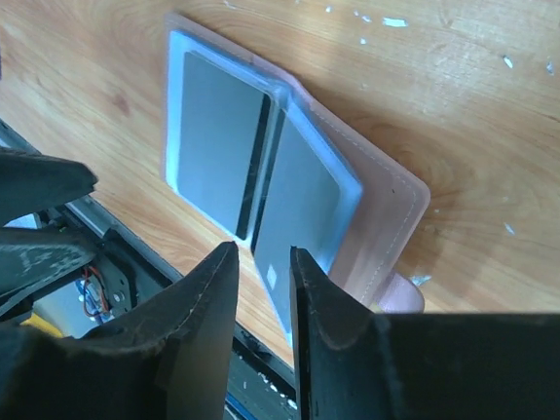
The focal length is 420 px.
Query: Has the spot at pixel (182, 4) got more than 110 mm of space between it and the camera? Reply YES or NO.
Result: YES
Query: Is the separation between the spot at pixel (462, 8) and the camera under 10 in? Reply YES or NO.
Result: YES
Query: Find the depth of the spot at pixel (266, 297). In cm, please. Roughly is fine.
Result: 25 cm
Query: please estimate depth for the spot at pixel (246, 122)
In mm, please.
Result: 190 mm
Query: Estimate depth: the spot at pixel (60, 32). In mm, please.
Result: 290 mm
